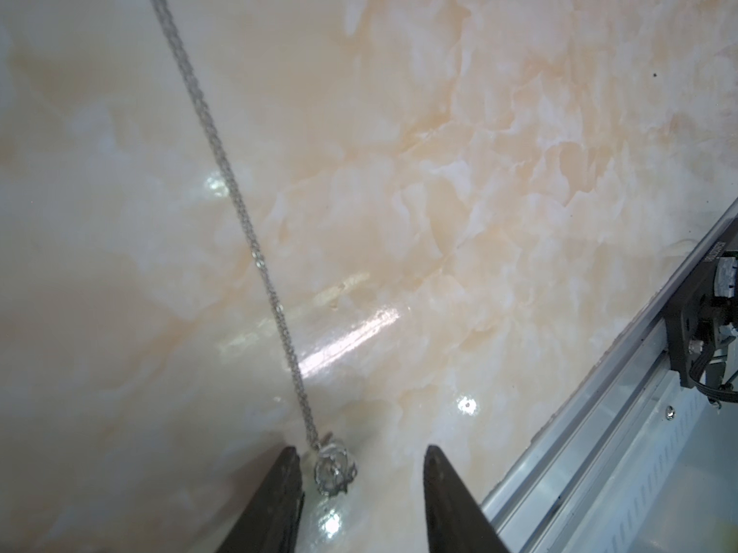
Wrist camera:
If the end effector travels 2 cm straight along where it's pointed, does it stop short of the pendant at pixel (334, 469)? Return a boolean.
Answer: false
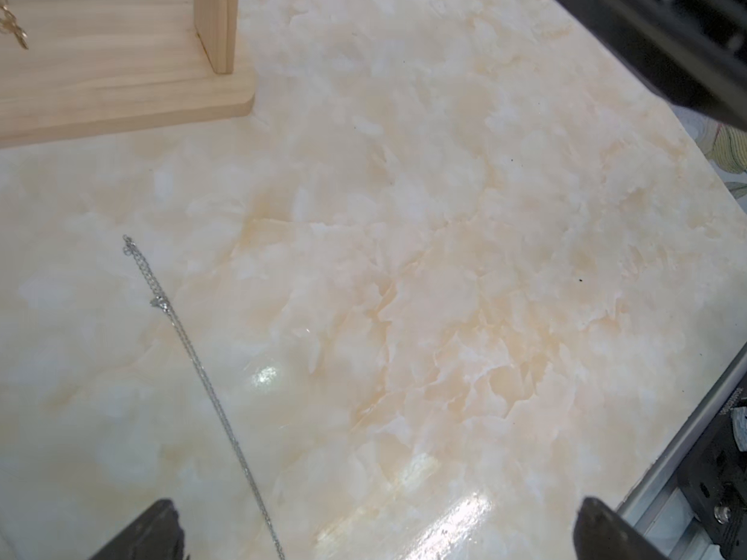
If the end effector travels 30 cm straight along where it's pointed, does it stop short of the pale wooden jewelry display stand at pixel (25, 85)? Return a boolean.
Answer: false
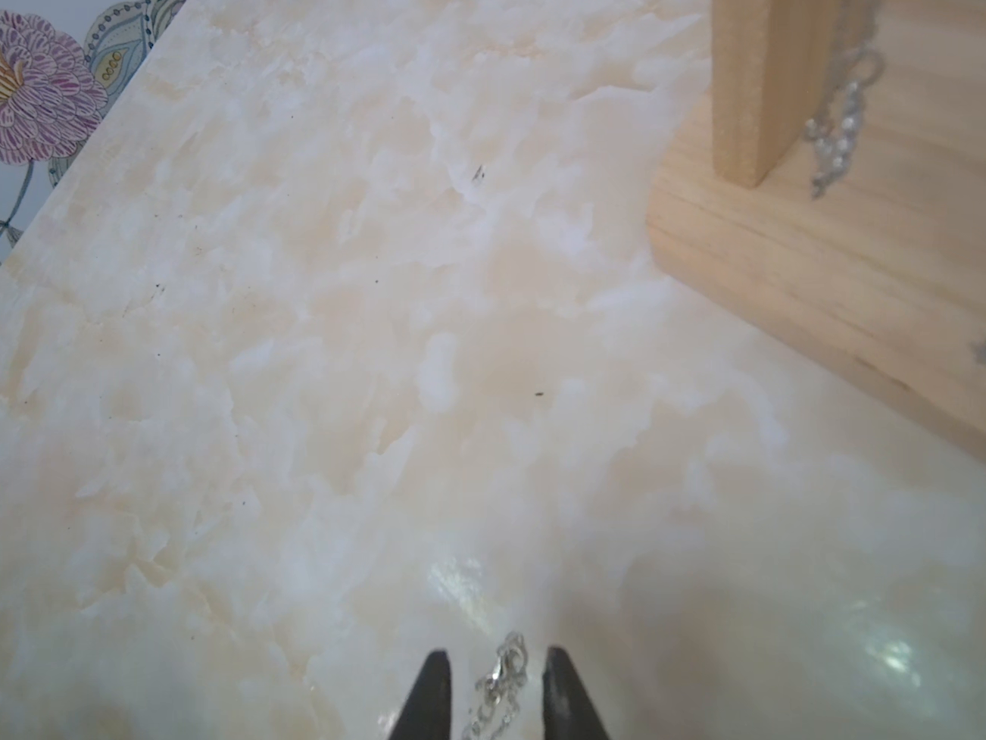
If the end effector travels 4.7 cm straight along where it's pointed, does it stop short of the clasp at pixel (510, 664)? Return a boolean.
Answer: false
